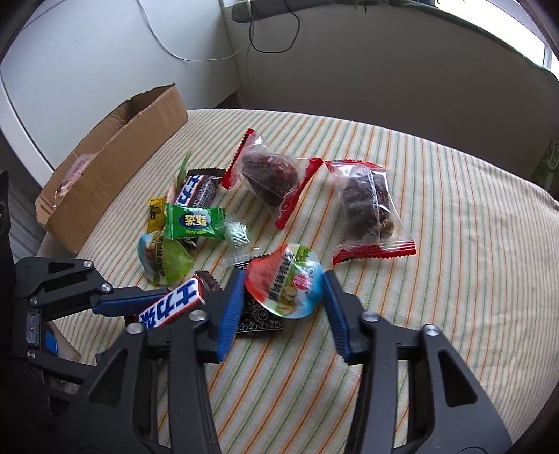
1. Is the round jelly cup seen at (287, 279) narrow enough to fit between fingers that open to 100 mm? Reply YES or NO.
YES.
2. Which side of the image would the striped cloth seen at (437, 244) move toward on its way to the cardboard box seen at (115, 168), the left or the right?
left
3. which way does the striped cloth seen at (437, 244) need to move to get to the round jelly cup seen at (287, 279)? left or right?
left
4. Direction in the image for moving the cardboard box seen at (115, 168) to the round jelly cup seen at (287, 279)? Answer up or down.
down
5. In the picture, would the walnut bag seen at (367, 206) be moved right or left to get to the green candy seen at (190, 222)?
left
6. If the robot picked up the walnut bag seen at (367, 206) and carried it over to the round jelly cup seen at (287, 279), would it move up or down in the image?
down
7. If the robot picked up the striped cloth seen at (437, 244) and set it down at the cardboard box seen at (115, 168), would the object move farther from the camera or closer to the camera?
farther
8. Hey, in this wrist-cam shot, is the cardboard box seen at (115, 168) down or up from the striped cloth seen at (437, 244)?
up
